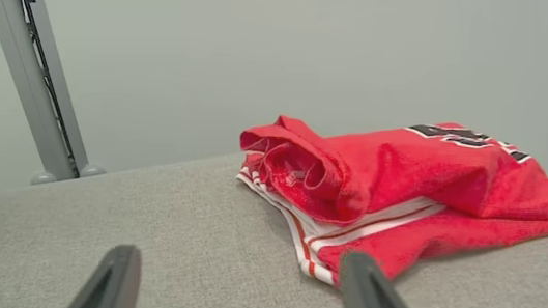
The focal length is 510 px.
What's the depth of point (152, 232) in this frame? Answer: around 337 millimeters
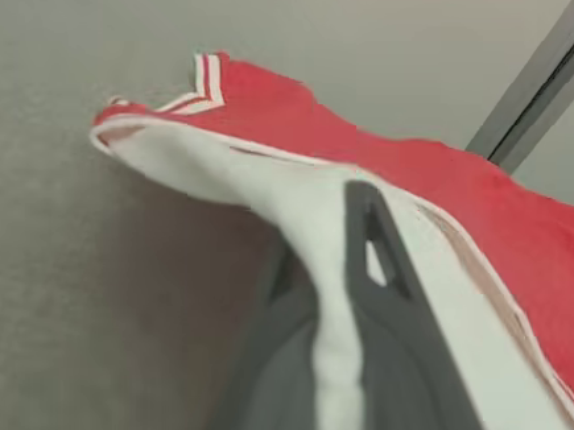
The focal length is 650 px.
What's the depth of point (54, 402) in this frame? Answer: around 182 millimeters
